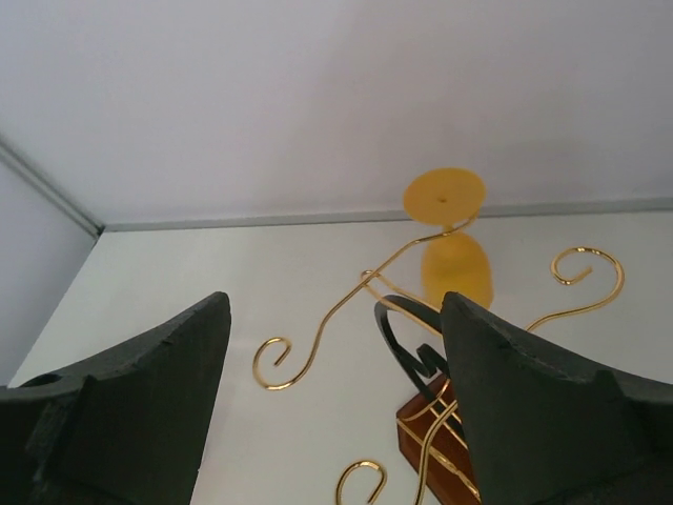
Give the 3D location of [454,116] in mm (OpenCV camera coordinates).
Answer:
(160, -190, 572)

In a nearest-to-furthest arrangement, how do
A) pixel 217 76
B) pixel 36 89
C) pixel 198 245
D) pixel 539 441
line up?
pixel 539 441 < pixel 217 76 < pixel 36 89 < pixel 198 245

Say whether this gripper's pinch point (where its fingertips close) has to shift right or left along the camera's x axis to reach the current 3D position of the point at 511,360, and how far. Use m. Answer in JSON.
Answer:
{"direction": "right", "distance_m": 0.039}

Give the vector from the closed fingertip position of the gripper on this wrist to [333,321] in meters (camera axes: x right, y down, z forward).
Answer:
(-0.007, 0.090, 0.486)

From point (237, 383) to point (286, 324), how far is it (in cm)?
11.5

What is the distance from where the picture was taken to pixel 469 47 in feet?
1.608

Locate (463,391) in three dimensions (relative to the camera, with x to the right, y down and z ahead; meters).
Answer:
(0.037, 0.042, 0.123)

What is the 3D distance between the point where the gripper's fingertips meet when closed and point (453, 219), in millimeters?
240

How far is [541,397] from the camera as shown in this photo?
0.251ft

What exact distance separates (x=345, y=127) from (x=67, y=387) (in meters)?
0.593

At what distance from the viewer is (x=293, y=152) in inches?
26.68

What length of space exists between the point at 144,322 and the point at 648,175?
33.63 inches

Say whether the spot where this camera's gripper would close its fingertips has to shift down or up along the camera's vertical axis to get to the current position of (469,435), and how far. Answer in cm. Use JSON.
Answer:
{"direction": "down", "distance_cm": 3.6}

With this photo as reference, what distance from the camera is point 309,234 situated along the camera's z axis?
0.757 meters

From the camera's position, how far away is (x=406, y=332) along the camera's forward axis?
59.3cm

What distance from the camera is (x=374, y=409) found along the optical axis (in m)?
0.541

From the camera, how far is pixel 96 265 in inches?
34.36

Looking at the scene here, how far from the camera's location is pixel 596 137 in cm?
56.3

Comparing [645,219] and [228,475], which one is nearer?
[228,475]

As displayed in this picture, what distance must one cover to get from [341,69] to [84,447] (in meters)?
0.551

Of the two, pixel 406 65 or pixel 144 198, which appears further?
pixel 144 198

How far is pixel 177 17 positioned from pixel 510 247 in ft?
1.843

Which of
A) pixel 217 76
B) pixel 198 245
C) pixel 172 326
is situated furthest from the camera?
pixel 198 245

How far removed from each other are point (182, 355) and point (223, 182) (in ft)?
2.329

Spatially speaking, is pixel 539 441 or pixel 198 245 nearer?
pixel 539 441

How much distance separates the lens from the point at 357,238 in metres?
0.722

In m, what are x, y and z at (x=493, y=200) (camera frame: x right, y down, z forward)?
(0.260, -0.088, 0.694)
